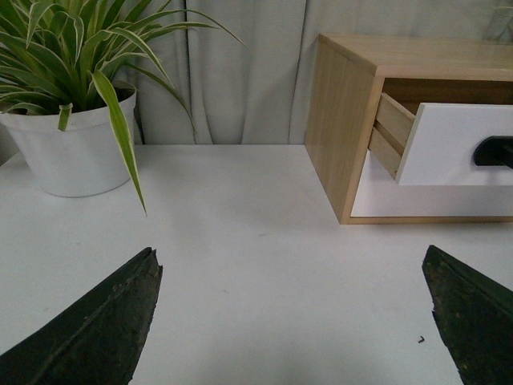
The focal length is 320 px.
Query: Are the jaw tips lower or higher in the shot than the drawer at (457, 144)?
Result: lower
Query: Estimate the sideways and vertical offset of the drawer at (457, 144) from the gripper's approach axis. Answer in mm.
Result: right: 171mm, then down: 35mm
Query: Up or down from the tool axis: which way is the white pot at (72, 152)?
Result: down
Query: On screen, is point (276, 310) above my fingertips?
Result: no
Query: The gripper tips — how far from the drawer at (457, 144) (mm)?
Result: 259mm
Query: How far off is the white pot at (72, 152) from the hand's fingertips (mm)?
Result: 419mm
